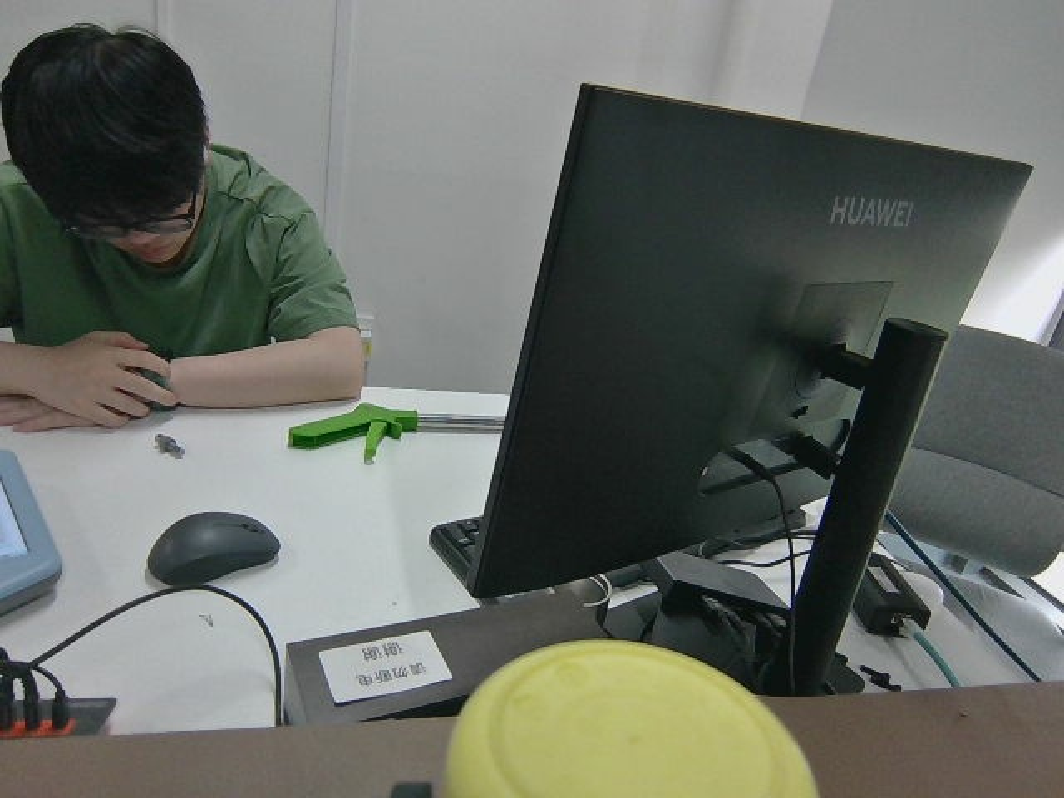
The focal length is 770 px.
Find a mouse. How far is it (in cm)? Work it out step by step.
Position in the image: (201, 547)
Edges: (199, 512), (220, 575)
Apparent span = sqrt((220 - 199)^2 + (575 - 512)^2) = 66 px
True span ≈ 6.1 cm
Depth = focal length * true span / apparent span = 770 * 6.1 / 66 = 71.2 cm
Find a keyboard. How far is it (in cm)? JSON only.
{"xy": [453, 539], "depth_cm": 75.4}
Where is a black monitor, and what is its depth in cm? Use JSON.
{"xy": [733, 253], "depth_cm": 46.2}
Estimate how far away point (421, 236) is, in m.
2.242
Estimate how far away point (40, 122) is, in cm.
75.9
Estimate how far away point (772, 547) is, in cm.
85.5
